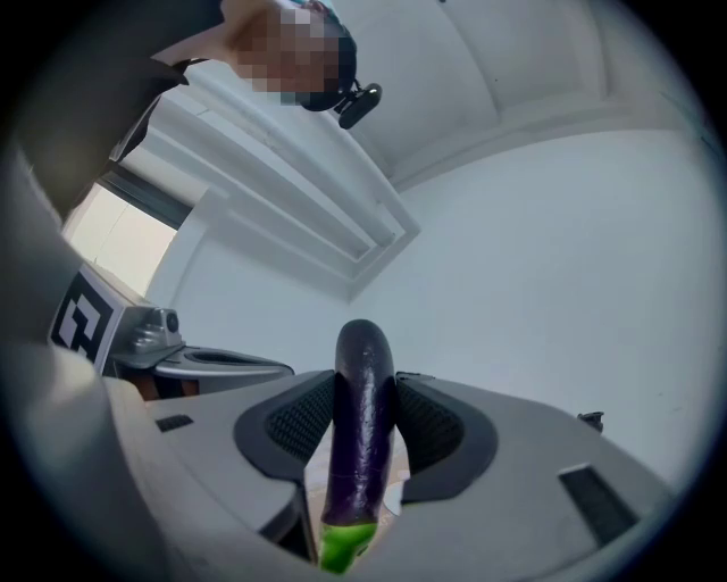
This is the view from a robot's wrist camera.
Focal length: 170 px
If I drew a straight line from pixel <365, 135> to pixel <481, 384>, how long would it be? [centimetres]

200.9 cm.

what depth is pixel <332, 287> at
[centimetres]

103.5 cm.

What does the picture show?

A fisheye view shows a gripper holding a dark purple eggplant with a green end in a white room, with a person at the upper left.

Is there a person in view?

Yes, a person is partly visible at the upper left.

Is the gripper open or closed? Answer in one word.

Closed

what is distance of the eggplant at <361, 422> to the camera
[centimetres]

8.6 cm.

